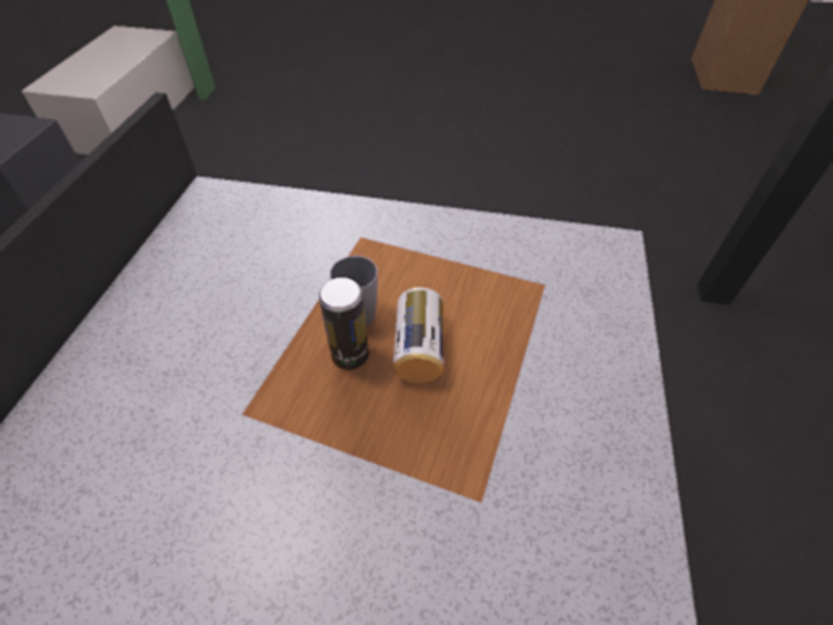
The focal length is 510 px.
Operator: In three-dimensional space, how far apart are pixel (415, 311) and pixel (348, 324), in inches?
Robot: 4.1
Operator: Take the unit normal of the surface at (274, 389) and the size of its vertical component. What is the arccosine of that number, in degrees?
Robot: 0
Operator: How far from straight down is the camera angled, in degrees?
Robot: 40
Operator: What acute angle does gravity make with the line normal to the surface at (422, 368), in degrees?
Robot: 90
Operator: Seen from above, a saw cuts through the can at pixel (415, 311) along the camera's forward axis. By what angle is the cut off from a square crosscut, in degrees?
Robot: 88
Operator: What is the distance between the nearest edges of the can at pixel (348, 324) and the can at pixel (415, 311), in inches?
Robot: 1.5
